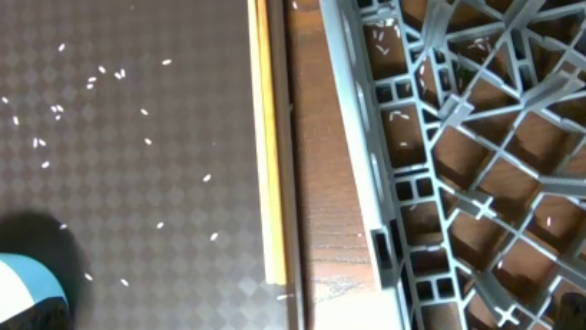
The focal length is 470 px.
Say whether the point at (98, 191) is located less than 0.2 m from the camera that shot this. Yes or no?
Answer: no
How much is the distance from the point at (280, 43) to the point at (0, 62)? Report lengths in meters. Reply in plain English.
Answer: ~0.244 m
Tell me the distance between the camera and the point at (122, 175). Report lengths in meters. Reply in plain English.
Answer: Looks like 0.371 m.
